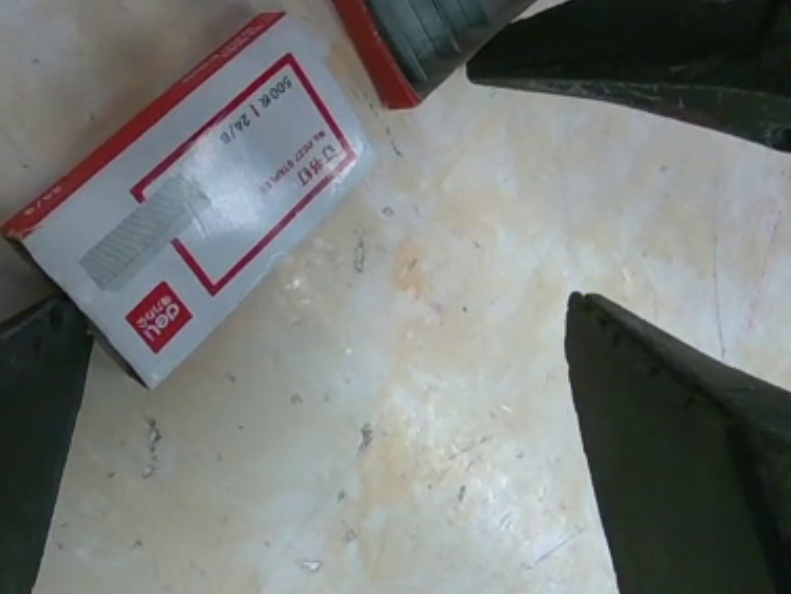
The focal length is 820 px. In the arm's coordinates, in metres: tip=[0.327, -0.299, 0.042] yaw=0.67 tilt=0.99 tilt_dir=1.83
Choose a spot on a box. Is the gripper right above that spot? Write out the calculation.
Box: at (164, 229)
Spot straight below the gripper: (254, 301)
Gap right in the image ≈ -0.026 m
Gap up in the image ≈ 0.015 m
Image right, in the arm's axes = (cos(yaw), sin(yaw)) = (cos(0.67), sin(0.67)) = (0.784, 0.621)
Image up, in the arm's axes = (-sin(yaw), cos(yaw)) = (-0.621, 0.784)
Move = gap right × image right + gap up × image up = -0.026 × (0.784, 0.621) + 0.015 × (-0.621, 0.784) = (-0.030, -0.004) m
Goal = tip + move = (0.327, -0.299) + (-0.030, -0.004) = (0.297, -0.303) m
Length of the move = √((-0.030)² + (-0.004)²) = 0.030 m
Lined up (within 0.02 m)? 0.030 ≥ 0.02, so no
